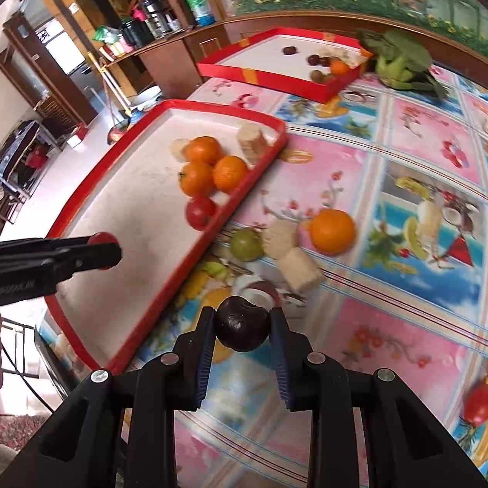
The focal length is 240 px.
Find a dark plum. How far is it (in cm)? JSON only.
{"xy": [242, 324], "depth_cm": 10.5}
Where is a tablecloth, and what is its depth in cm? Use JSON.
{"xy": [406, 327], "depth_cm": 13.6}
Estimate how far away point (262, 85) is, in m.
0.293
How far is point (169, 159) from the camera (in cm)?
26.2
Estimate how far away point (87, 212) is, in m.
0.266
